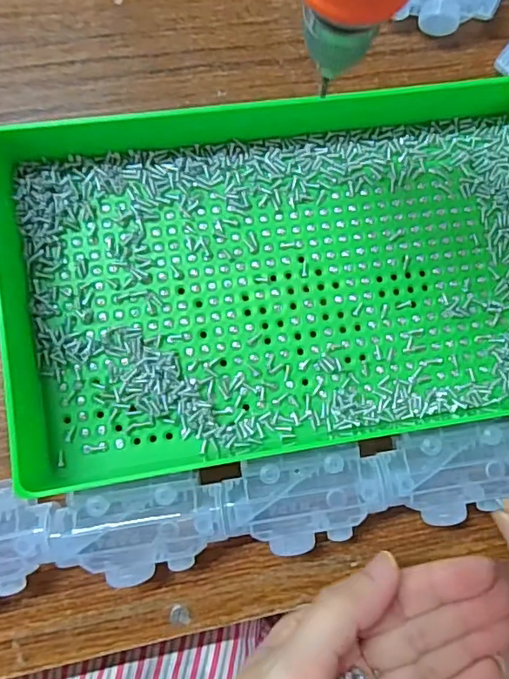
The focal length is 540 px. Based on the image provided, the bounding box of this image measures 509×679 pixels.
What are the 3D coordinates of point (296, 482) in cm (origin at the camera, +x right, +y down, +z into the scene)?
(1.8, 6.1, 22.8)

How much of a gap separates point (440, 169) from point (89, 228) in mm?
167

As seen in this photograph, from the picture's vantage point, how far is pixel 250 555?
0.250 meters

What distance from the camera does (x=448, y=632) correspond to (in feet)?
0.695

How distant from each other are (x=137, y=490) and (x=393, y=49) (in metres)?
0.249

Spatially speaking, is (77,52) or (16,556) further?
(77,52)

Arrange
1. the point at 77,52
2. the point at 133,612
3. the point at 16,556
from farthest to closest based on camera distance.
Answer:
the point at 77,52, the point at 133,612, the point at 16,556

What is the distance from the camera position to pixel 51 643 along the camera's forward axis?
0.243 m

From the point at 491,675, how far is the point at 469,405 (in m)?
0.111

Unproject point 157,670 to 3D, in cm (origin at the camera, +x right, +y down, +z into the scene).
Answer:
(-5.4, 18.7, 30.9)

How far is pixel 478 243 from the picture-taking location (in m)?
0.252

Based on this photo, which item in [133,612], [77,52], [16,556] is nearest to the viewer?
[16,556]

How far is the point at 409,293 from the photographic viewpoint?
250mm

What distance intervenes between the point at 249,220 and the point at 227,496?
0.124 meters

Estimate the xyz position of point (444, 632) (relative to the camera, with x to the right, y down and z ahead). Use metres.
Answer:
(0.077, 0.119, 0.212)

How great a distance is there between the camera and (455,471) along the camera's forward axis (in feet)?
0.749

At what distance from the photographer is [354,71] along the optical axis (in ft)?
0.896

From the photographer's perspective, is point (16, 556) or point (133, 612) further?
point (133, 612)

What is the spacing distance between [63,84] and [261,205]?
0.114 meters

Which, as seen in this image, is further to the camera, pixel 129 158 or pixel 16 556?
pixel 129 158

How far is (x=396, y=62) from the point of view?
0.276 m

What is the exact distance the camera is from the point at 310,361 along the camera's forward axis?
24.6 cm

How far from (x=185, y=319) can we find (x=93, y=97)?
0.394 feet
